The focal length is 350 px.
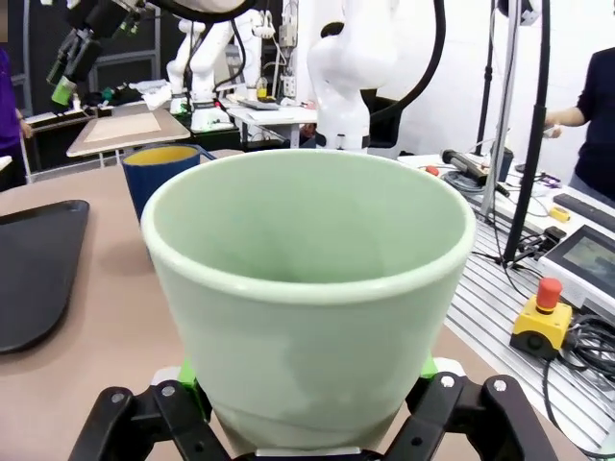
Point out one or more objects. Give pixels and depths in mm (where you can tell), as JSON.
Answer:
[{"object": "mug", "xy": [158, 173], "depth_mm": 280}, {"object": "tumbler", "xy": [307, 287]}]

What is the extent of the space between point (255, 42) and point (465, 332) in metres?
2.67

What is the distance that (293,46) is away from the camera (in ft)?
14.11

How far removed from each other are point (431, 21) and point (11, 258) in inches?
125.21

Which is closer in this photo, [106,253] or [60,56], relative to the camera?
[106,253]

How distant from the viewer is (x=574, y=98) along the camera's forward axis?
1.52 m

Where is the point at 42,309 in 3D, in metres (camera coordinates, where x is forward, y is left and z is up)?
(0.265, 0.256, -0.071)

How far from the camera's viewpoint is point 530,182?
474mm

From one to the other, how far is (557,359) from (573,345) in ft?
0.11

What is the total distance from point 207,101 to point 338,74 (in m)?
1.19

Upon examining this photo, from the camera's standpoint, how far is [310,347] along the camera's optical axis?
0.06 meters

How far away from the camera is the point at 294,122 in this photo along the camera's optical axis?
5.887 ft

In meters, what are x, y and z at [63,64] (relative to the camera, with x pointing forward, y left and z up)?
(0.413, 0.390, 0.276)

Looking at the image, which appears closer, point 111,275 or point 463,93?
point 111,275

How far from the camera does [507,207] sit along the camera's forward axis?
764 mm

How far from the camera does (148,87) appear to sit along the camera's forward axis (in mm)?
3401

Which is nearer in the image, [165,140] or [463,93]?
[165,140]

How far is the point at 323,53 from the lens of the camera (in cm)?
62.0
